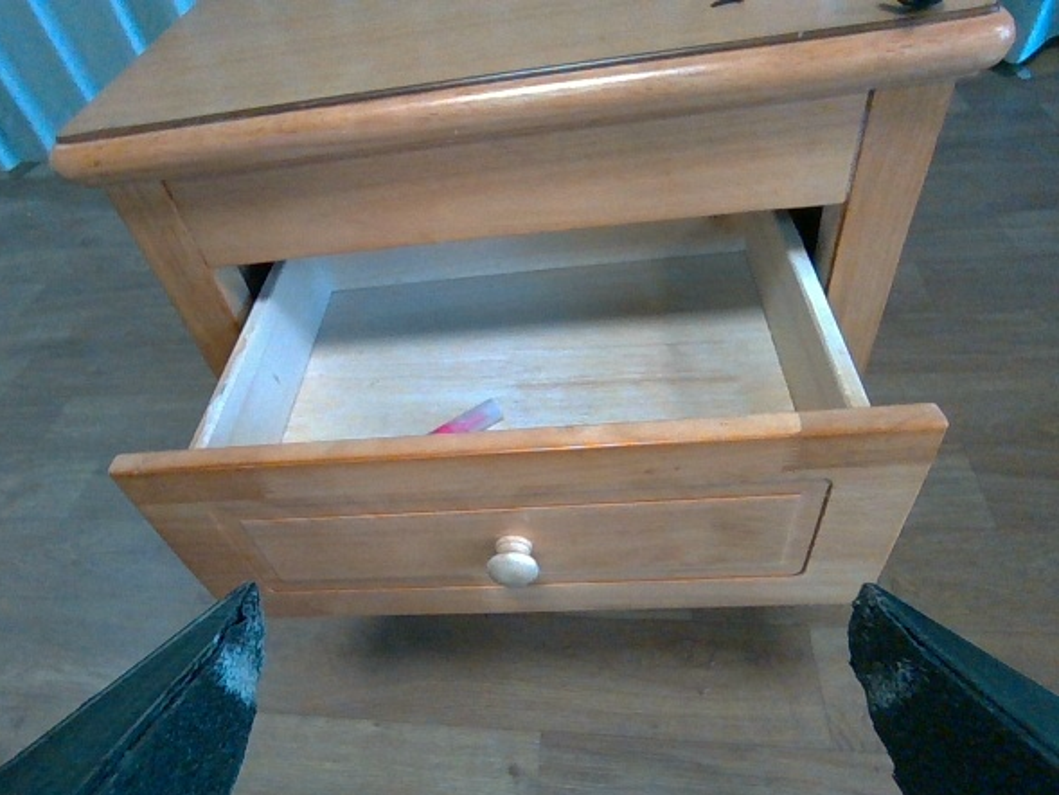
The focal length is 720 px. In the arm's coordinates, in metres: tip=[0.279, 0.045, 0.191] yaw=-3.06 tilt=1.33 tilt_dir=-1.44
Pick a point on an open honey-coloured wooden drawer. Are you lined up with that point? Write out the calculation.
Open honey-coloured wooden drawer: at (682, 522)
Where the gripper would land if lowered straight down: below the picture
Offset right in the picture ≈ 0.050 m
Offset up in the picture ≈ 0.156 m
Picture right, in the arm's axes = (cos(yaw), sin(yaw)) = (cos(-3.06), sin(-3.06)) = (-0.997, -0.082)
Picture up, in the arm's axes = (-sin(yaw), cos(yaw)) = (0.082, -0.997)
Move = offset right × picture right + offset up × picture up = 0.050 × (-0.997, -0.082) + 0.156 × (0.082, -0.997) = (-0.037, -0.160) m
Target = tip + move = (0.279, 0.045) + (-0.037, -0.160) = (0.242, -0.115) m
Distance to move = √((-0.037)² + (-0.160)²) = 0.164 m
Lined up (within 0.02 m)? 0.164 ≥ 0.02, so no
